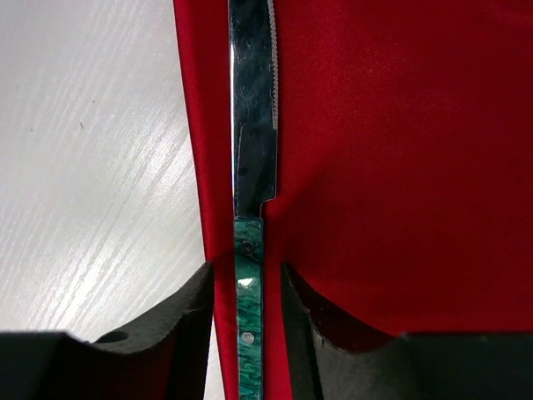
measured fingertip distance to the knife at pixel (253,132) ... 0.05 meters
